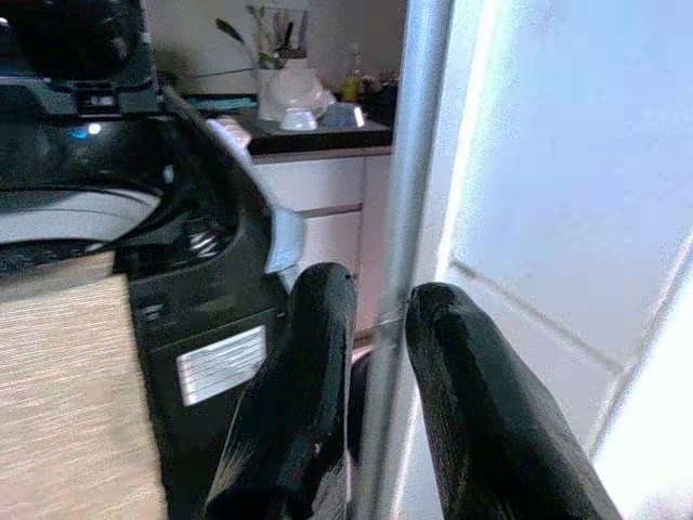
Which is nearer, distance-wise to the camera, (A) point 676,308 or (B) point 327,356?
(B) point 327,356

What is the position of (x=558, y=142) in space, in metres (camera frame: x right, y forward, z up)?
(0.103, 0.208, 0.054)

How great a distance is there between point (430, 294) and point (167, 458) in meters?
0.320

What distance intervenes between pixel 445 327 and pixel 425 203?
217 mm

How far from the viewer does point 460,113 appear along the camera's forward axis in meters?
0.251

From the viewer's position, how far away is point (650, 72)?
0.170 meters

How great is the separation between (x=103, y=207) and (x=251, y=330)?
1.303 feet

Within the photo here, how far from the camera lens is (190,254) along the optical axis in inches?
12.39

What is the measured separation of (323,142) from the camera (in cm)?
94.1

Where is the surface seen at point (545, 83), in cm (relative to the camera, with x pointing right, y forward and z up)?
(9.7, 21.0, 8.3)

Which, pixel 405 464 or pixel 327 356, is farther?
pixel 405 464

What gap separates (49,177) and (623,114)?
63.3cm

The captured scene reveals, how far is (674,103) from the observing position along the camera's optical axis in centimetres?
16.5

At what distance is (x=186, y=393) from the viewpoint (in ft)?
1.047

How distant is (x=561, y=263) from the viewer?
217 mm

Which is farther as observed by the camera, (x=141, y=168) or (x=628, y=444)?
(x=141, y=168)

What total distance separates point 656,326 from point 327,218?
2.881 ft

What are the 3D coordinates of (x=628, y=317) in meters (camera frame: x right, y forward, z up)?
(0.126, 0.192, -0.028)

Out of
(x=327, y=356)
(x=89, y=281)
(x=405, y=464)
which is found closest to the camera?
(x=327, y=356)

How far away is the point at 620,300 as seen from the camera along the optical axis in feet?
0.634

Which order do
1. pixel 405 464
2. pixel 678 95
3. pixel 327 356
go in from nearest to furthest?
1. pixel 327 356
2. pixel 678 95
3. pixel 405 464

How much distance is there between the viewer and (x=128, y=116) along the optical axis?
54.8 cm

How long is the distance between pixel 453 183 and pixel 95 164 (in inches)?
19.47
